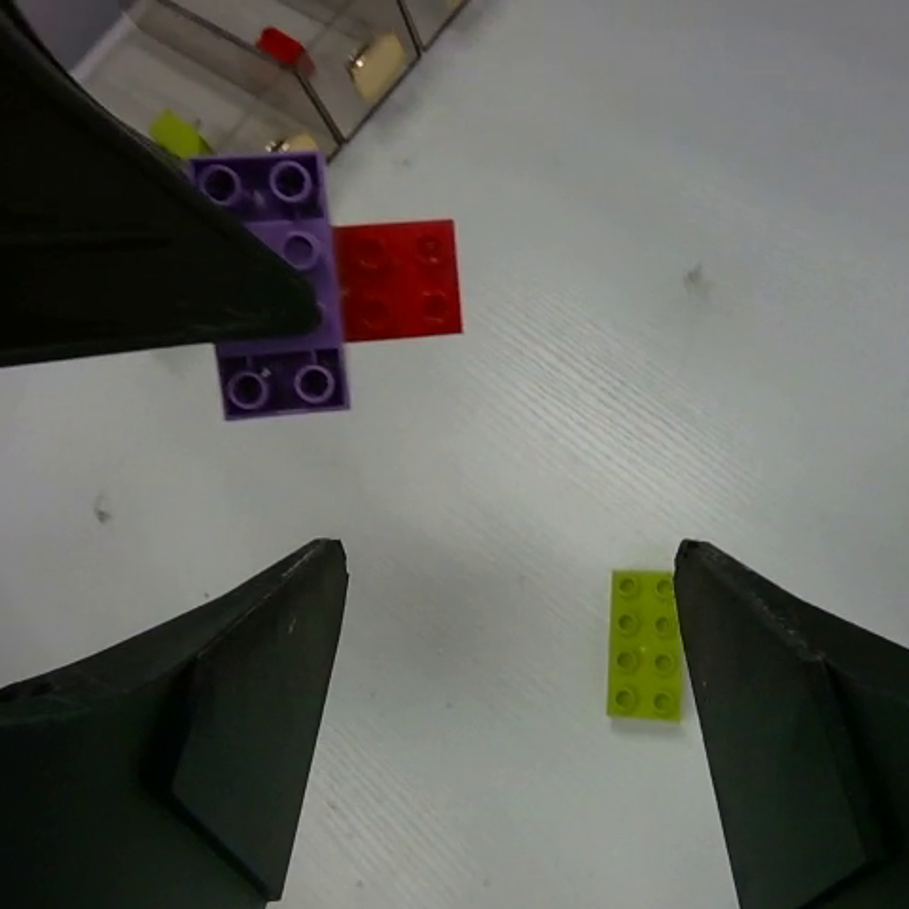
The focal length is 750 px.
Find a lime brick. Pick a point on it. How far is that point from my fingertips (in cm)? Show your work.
Where the fingertips would meet: at (506, 556), depth ≈ 14.9 cm
Lime brick: at (646, 644), depth ≈ 32.6 cm
Forward = object depth - fingertip depth = 32.6 - 14.9 = 17.7 cm
Right of the fingertips ≈ 6.1 cm
Down from the fingertips ≈ 6.4 cm
Distance = √(forward² + right² + down²) = √(17.7² + 6.1² + 6.4²) = 19.8 cm
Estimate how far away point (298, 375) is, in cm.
18.0
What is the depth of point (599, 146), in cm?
42.4
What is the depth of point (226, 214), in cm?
16.0
